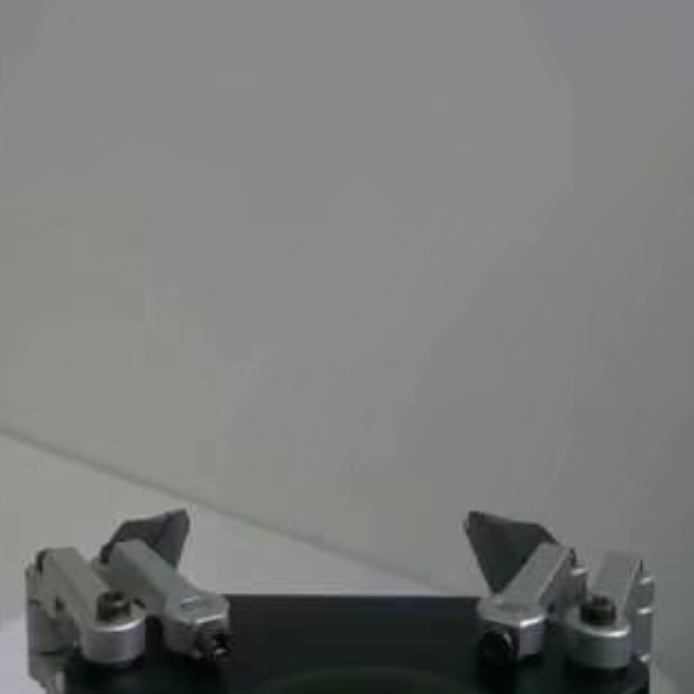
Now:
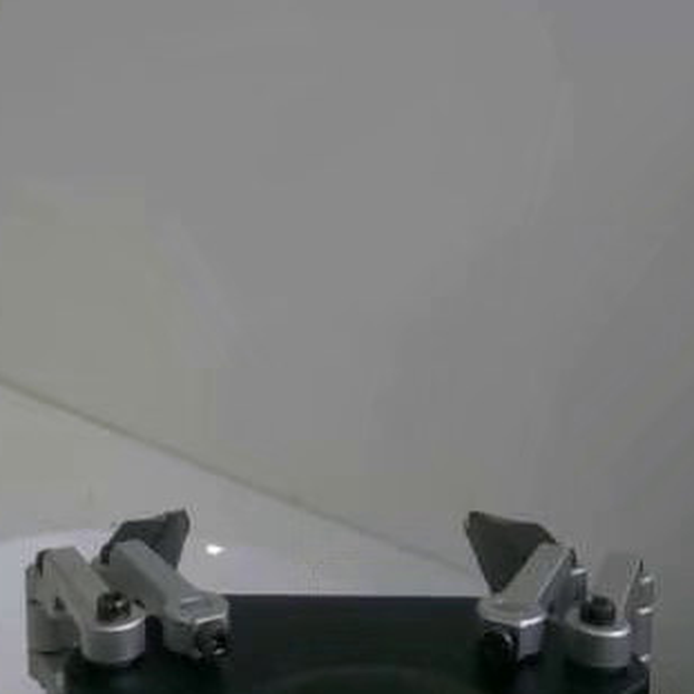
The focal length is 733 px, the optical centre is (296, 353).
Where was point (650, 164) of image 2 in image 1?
[656, 184]
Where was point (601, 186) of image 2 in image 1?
[608, 209]
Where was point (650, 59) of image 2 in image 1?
[648, 80]
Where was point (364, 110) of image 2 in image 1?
[365, 147]
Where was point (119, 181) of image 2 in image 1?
[122, 231]
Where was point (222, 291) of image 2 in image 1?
[231, 334]
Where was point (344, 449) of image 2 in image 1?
[365, 486]
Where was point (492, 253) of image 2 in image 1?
[502, 282]
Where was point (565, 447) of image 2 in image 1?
[589, 472]
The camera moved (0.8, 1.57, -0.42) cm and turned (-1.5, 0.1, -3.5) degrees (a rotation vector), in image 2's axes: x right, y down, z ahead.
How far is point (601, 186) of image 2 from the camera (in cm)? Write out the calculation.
In image 1: (608, 209)
Lens distortion: small
With the camera's turn undone = (608, 209) rotated by (1.5, -0.1, 3.5) degrees = (617, 209)
Disparity in y = 209 − 186 = 23 px
Pixels from centre = 209 − 353 = -144 px
Depth = (focal length × move down − pixels from centre × move ahead) / disparity = (733 × 1.57 − (-144) × (-0.42)) / 23 = (1150.81 − 60.48) / 23 = 1090.33 / 23 = 47.4 cm
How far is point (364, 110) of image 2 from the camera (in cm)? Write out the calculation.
In image 1: (365, 147)
Lens distortion: small
With the camera's turn undone = (365, 147) rotated by (1.5, -0.1, 3.5) degrees = (377, 131)
Disparity in y = 131 − 110 = 21 px
Pixels from centre = 131 − 353 = -222 px
Depth = (focal length × move down − pixels from centre × move ahead) / disparity = (733 × 1.57 − (-222) × (-0.42)) / 21 = (1150.81 − 93.24) / 21 = 1057.57 / 21 = 50.4 cm
